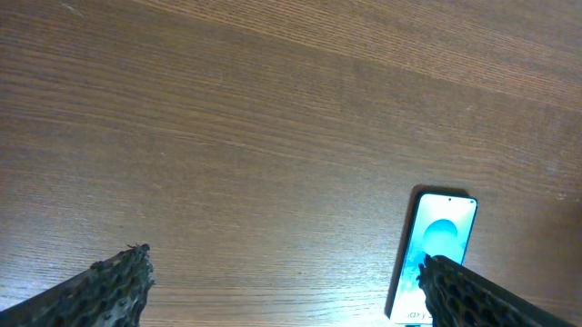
By how much, and which way, is the phone off to the side of the gripper? Report lengths in centimeters. Use a full sentence.
Measured sideways from the fingers, the position of the phone is 16.6 cm to the right.
Measured only along the gripper's pointing direction, how far away from the fingertips is the phone? Report lengths in centimeters. Use a full sentence.
Along the gripper's pointing direction, the phone lies ahead of the fingertips by 19.5 cm.
